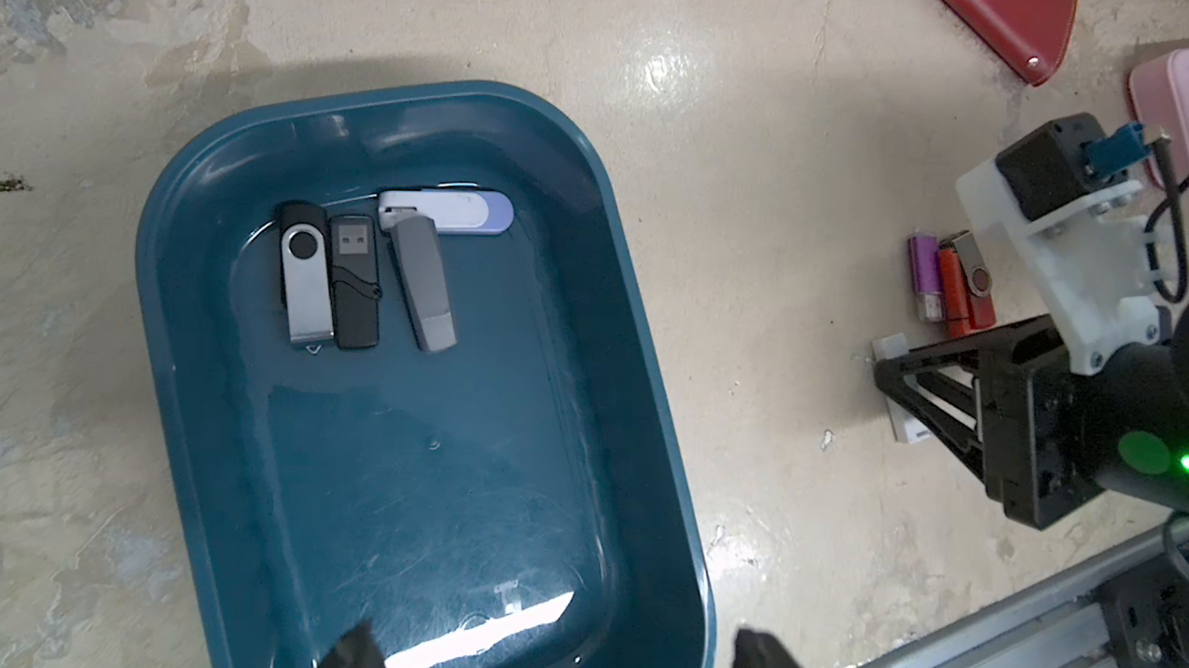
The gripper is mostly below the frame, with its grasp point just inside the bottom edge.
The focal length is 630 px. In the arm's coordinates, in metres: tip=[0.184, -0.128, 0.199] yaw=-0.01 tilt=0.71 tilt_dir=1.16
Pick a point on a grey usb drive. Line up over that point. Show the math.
Grey usb drive: at (415, 234)
Spot straight below the gripper: (431, 515)
Gap right in the image ~ -0.011 m
Gap up in the image ~ 0.110 m
Image right, in the arm's axes = (cos(yaw), sin(yaw)) = (cos(-0.01), sin(-0.01)) = (1.000, -0.010)
Image up, in the arm's axes = (-sin(yaw), cos(yaw)) = (0.010, 1.000)
Move = gap right * image right + gap up * image up = -0.011 * (1.000, -0.010) + 0.110 * (0.010, 1.000) = (-0.010, 0.110) m
Target = tip + move = (0.184, -0.128) + (-0.010, 0.110) = (0.174, -0.018) m
Length of the move = sqrt((-0.010)**2 + 0.110**2) = 0.110 m
Lined up before moving (within 0.02 m)? 0.110 >= 0.02, so no
